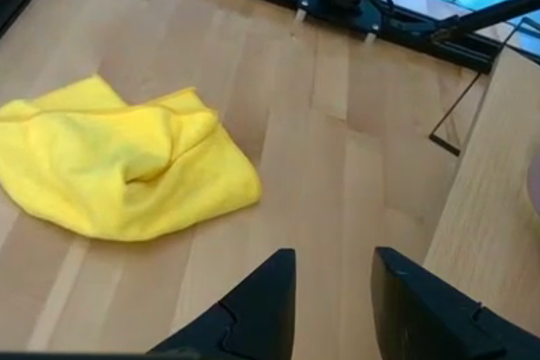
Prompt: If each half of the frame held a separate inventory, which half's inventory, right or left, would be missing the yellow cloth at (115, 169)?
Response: right

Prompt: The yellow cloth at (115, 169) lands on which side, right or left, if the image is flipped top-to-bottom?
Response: left

